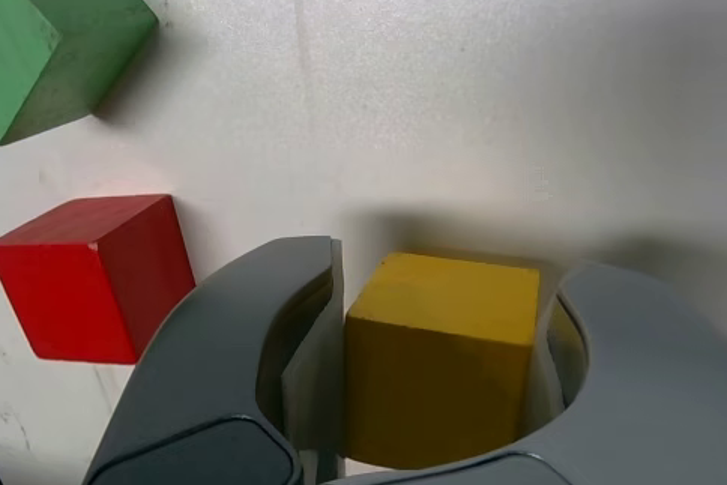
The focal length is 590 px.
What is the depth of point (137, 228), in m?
0.175
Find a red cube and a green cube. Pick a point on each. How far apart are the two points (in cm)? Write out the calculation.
Red cube: at (92, 272), depth ≈ 16.3 cm
Green cube: at (21, 39), depth ≈ 13.6 cm
Difference across the image ≈ 5.3 cm
Depth difference = 16.3 - 13.6 = 2.7 cm
Straight-line distance = √(difference across the image² + depth difference²) = √(5.3² + 2.7²) = 5.9 cm
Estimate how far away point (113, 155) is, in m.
0.189
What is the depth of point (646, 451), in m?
0.065
